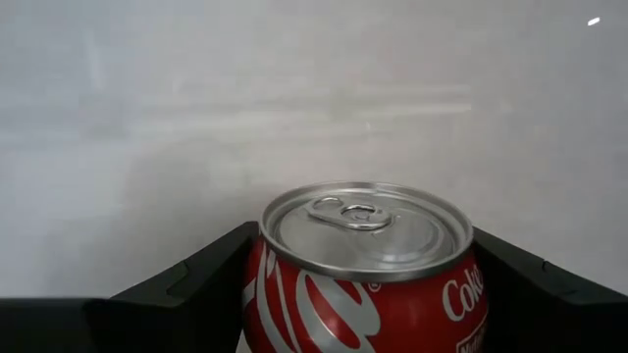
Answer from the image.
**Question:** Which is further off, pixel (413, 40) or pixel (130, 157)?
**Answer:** pixel (413, 40)

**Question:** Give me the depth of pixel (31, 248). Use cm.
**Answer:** 11.1

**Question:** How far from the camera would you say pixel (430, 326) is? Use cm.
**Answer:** 6.3

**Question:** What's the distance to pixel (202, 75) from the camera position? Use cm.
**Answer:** 13.5

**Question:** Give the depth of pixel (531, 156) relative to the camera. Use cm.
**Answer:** 22.6

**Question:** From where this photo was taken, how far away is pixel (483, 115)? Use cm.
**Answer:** 20.6

